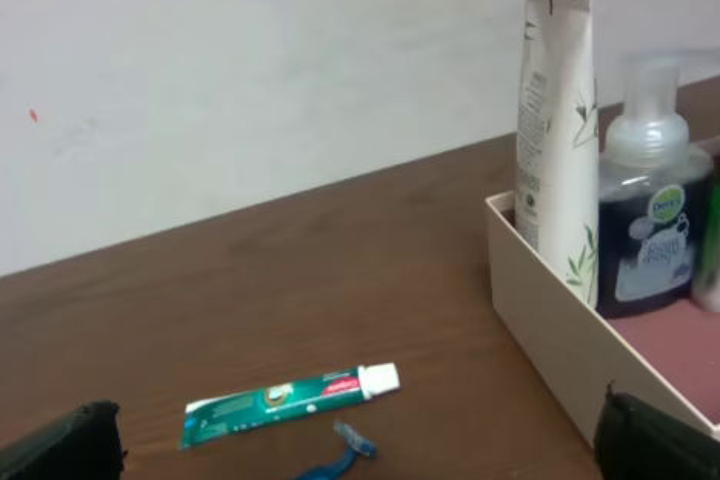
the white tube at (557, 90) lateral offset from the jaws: 9.9 centimeters to the right.
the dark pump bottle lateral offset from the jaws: 17.4 centimeters to the right.
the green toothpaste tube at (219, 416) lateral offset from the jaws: 8.3 centimeters to the left.
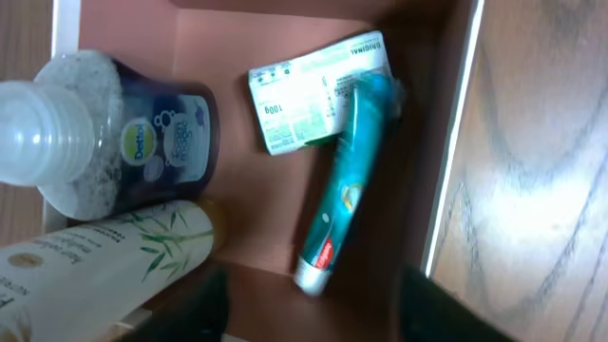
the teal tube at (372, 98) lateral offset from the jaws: 3.9 centimeters to the right.
